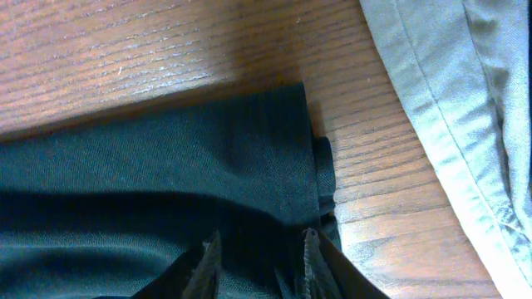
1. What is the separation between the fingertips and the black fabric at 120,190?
Approx. 0.082 m
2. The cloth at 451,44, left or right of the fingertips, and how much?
Right 0.076 m
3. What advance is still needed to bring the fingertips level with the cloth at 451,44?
Approx. 0.045 m
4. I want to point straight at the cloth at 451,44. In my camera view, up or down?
Up
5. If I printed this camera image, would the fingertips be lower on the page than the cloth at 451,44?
Yes
